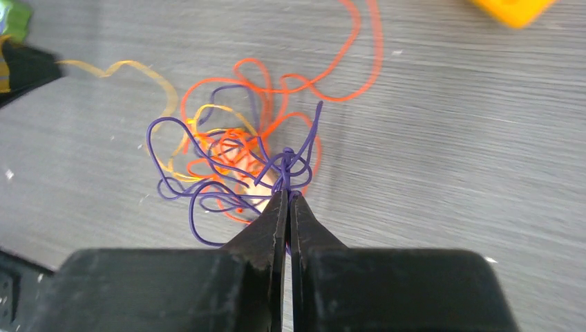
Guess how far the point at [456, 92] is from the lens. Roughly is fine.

8 inches

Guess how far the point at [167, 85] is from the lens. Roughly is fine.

11 inches

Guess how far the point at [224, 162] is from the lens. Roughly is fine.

10 inches

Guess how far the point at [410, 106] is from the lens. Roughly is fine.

9 inches

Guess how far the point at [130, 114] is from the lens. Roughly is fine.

12 inches

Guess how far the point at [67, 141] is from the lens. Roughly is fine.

13 inches

